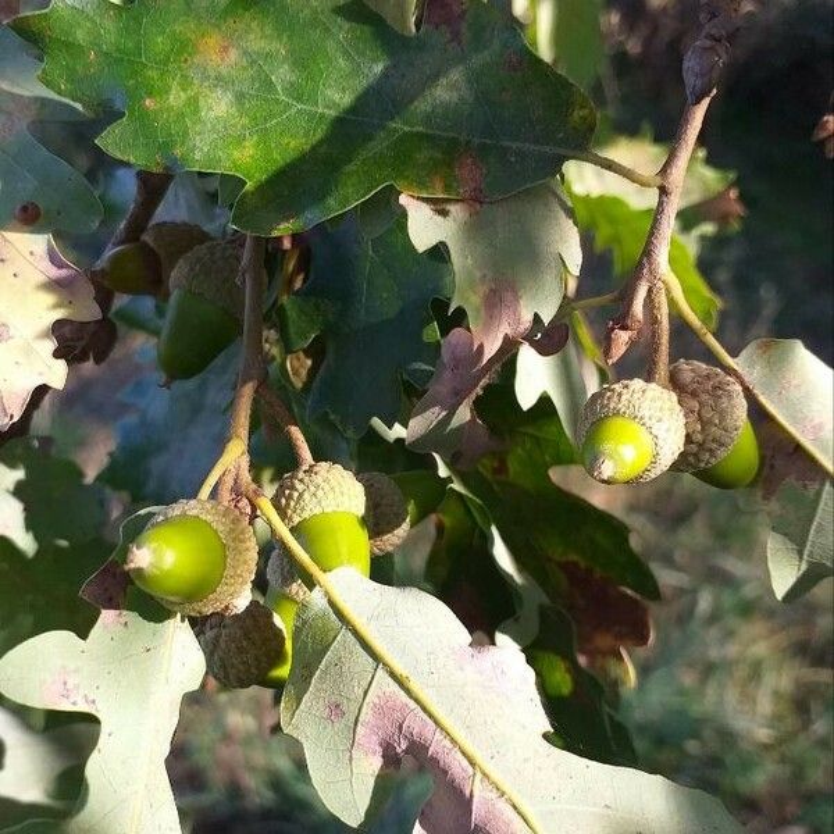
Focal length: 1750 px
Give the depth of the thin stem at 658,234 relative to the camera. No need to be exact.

Around 24 centimetres

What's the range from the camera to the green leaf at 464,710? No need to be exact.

Around 24 centimetres

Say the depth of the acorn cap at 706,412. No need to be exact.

Around 25 centimetres

